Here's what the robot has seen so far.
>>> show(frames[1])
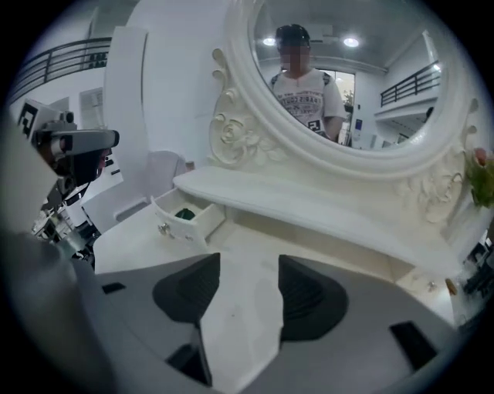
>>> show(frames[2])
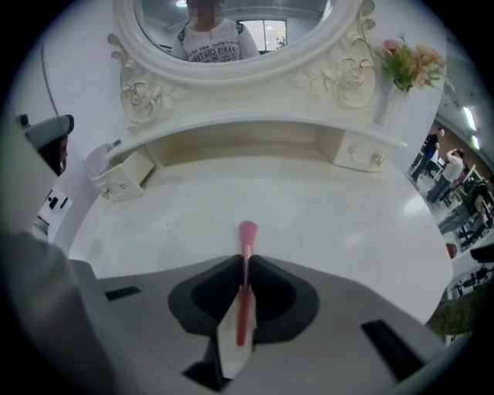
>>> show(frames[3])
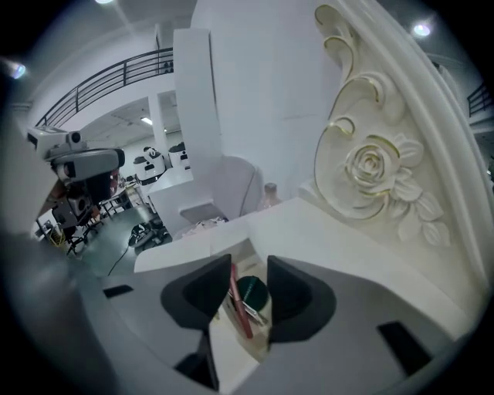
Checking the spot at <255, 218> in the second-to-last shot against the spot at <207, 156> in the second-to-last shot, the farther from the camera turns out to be the spot at <207, 156> in the second-to-last shot.
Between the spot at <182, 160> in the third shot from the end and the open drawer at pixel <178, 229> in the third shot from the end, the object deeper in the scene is the spot at <182, 160> in the third shot from the end.
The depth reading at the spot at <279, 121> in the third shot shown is 26 centimeters.
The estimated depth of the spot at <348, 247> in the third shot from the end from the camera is 19 centimeters.
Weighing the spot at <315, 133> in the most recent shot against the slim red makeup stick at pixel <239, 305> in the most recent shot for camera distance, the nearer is the slim red makeup stick at pixel <239, 305> in the most recent shot.
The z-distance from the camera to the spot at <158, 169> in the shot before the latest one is 25 centimeters.
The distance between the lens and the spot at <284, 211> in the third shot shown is 20 centimeters.
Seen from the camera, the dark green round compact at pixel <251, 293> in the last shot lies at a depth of 14 centimeters.
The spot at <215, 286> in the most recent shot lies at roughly 7 centimeters from the camera.
